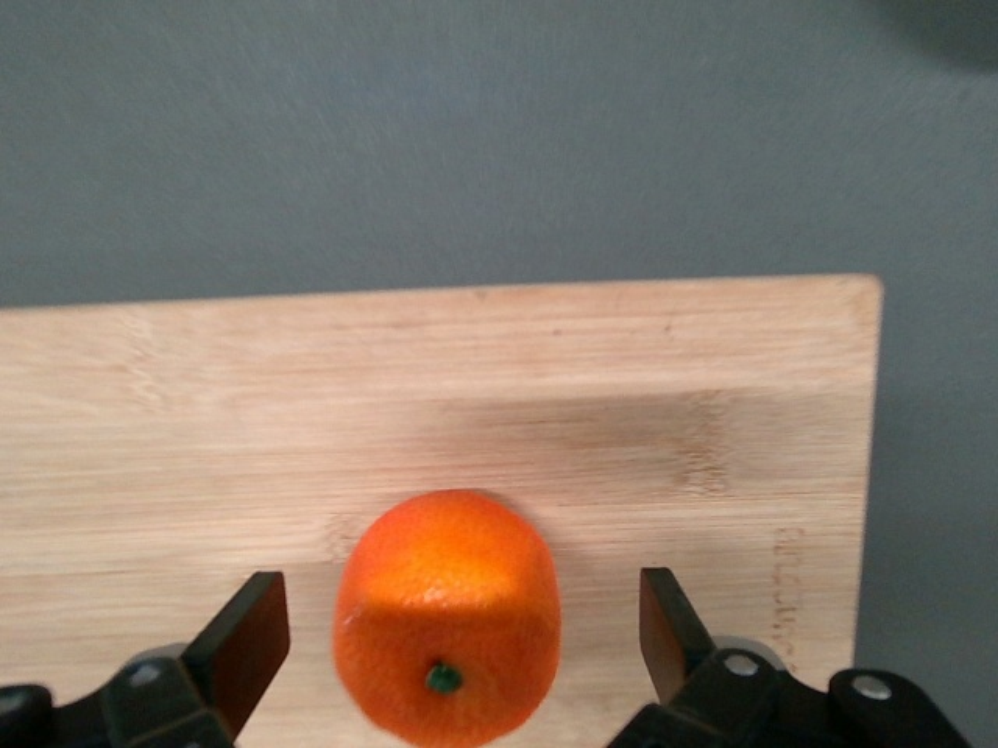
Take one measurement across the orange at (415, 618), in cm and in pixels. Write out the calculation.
True size ≈ 6.3 cm
Edges: (334, 618), (559, 618)
Size in pixels = 559 - 334 = 225 px
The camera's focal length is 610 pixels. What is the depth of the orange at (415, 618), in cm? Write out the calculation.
Distance from the camera = focal length × true size / size in pixels = 610 × 6.3 / 225 = 17.1 cm
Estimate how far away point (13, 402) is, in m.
0.198
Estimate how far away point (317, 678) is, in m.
0.218
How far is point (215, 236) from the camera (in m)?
0.200
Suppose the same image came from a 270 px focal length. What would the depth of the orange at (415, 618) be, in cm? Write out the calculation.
Distance from the camera = focal length × true size / size in pixels = 270 × 6.3 / 225 = 7.6 cm
